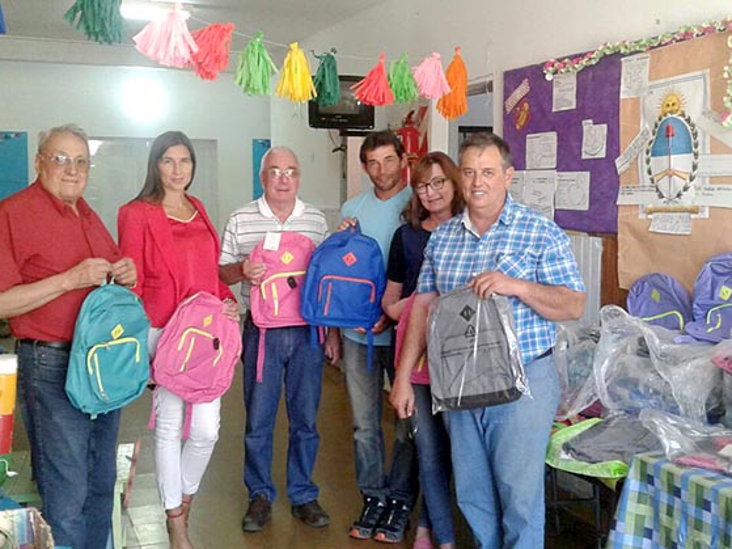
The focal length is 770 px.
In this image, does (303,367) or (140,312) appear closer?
(140,312)

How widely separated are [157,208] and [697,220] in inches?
78.3

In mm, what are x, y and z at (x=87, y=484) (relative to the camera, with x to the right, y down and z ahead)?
(-800, 602, 2240)

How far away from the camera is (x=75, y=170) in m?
2.17

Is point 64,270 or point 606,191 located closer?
point 64,270

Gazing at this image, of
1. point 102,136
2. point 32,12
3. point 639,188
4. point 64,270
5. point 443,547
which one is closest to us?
point 64,270

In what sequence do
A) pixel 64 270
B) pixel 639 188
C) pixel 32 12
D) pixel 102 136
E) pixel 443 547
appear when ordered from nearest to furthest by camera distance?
pixel 64 270 < pixel 443 547 < pixel 639 188 < pixel 32 12 < pixel 102 136

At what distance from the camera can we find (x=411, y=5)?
16.9ft

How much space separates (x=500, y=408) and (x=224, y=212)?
694cm

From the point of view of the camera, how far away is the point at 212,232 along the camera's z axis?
275cm

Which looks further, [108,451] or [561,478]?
[561,478]

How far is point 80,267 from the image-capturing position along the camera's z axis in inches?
82.9

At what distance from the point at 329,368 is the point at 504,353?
412cm

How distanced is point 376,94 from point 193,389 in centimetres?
168

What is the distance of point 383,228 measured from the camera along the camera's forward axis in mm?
3005

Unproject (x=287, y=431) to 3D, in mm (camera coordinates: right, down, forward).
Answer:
(-449, 900, 4447)

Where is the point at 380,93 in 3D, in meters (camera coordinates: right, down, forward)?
(0.07, -0.84, 3.58)

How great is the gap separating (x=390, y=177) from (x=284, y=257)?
1.66 ft

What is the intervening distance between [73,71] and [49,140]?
21.4 feet

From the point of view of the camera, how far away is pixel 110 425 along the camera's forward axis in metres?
2.30

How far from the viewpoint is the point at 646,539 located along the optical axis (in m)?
2.27

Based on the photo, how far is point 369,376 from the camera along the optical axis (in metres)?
3.02

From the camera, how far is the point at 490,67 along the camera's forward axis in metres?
4.30
